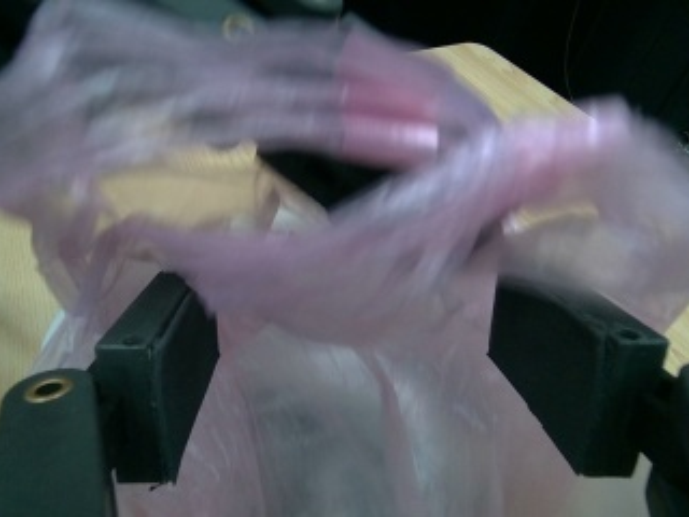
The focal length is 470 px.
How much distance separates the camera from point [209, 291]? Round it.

0.09 m

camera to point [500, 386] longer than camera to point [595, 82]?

no

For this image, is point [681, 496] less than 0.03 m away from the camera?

no

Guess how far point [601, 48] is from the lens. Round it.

1.38 m

